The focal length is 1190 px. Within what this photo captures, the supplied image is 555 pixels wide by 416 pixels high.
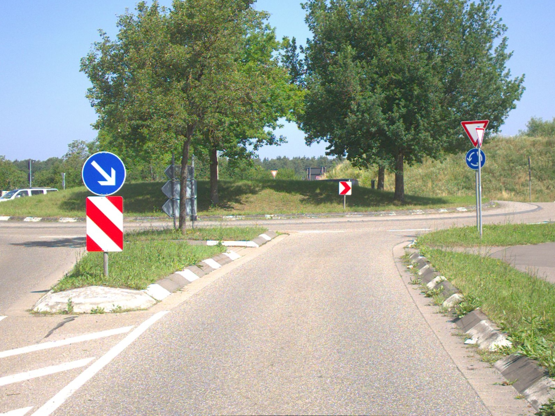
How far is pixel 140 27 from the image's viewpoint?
97.7 ft

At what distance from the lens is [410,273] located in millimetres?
20625

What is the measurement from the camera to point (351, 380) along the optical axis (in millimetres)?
9329

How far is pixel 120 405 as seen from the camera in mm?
8240

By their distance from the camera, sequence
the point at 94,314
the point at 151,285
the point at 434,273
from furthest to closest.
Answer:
the point at 434,273, the point at 151,285, the point at 94,314

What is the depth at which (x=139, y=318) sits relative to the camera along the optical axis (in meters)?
13.5

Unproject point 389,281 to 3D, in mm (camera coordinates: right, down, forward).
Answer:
(1780, 1168, 18902)

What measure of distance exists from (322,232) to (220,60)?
8315 mm

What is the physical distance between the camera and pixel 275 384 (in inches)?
357

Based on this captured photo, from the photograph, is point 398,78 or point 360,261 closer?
point 360,261

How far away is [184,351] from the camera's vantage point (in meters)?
10.9

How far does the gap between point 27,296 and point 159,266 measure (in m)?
2.37

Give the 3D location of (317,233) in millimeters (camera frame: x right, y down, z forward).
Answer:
(1188, 760, 35307)

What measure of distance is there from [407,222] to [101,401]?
3301 cm

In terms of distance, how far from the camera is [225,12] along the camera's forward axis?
95.9 ft

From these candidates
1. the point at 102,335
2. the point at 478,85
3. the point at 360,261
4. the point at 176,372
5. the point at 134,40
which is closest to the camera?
the point at 176,372

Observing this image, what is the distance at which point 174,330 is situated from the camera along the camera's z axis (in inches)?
486

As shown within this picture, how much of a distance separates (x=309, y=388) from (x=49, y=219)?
36455mm

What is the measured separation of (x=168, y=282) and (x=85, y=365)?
6785 mm

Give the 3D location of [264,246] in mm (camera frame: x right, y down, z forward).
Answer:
(-312, 945, 29592)

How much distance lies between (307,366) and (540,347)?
2.23 metres

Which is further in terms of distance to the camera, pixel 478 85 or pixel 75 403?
pixel 478 85

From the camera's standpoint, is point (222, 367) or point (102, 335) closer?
point (222, 367)
